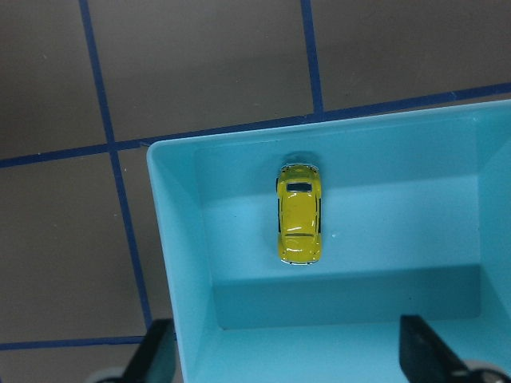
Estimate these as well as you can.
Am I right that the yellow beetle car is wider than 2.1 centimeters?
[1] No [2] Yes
[2] Yes
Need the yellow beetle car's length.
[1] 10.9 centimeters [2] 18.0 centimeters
[1] 10.9 centimeters
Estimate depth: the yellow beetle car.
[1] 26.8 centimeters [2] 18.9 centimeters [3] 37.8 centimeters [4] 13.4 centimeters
[3] 37.8 centimeters
